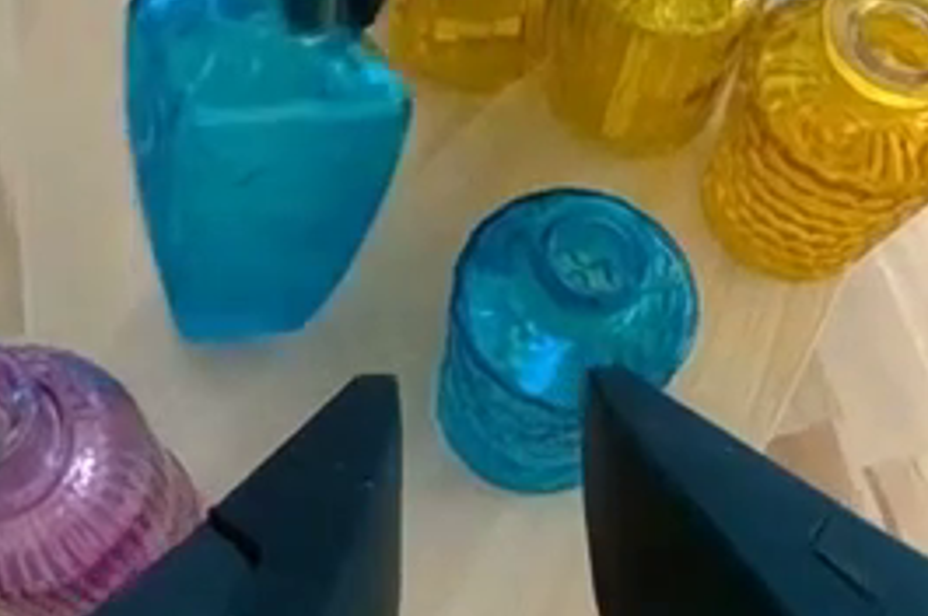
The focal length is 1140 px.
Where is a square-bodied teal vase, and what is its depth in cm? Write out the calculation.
Location: (260, 169)
Endpoints: (127, 130), (404, 88)
Apparent size = √((404 − 127)² + (130 − 88)²) = 280 px
Real size ≈ 7.7 cm
Distance = focal length × real size / apparent size = 1140 × 7.7 / 280 = 31.4 cm
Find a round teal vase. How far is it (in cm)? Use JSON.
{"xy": [562, 327], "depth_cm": 27.8}
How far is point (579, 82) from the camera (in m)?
0.388
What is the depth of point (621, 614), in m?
0.089
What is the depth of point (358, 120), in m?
0.303
